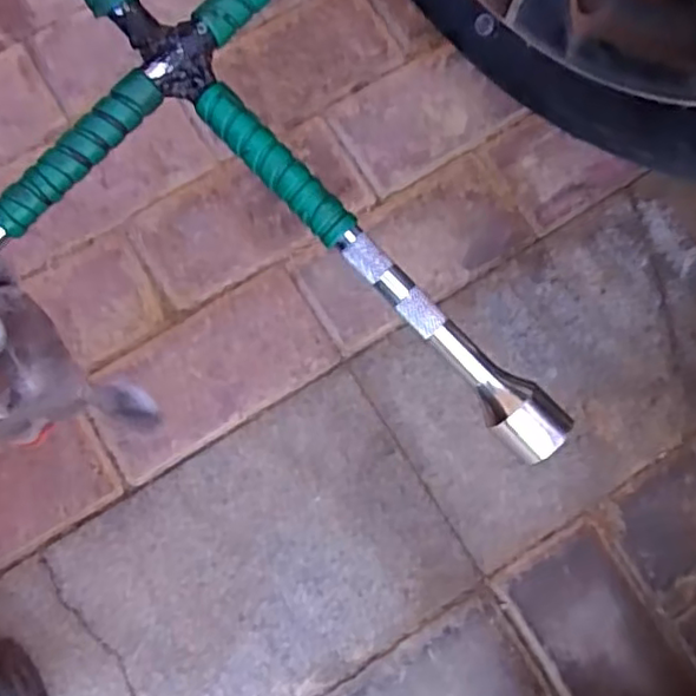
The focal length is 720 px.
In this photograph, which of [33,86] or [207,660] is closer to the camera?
[207,660]

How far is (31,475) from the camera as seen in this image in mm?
556

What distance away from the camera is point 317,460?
57.9 cm

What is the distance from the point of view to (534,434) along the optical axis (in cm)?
33.6

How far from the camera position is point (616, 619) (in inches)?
22.87

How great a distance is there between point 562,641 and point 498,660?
0.051 m

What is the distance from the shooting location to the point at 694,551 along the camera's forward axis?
1.937ft

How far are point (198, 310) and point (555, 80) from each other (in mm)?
323

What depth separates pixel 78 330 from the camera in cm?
58.0

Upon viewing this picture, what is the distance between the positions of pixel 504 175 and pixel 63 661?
52.8 centimetres

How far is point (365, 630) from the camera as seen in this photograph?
56.2 cm

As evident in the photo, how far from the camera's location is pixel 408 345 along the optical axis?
606 millimetres

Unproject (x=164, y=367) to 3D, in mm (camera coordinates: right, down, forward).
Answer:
(-150, 14, 575)

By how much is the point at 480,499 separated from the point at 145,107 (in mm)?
404

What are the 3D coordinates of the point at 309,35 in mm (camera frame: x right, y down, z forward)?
(-37, -283, 639)

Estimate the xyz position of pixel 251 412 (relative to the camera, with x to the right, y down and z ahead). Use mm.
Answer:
(-80, 50, 578)

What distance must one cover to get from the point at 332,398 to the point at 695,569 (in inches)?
12.18

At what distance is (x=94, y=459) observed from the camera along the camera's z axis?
563 millimetres

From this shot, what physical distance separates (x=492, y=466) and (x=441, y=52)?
365mm
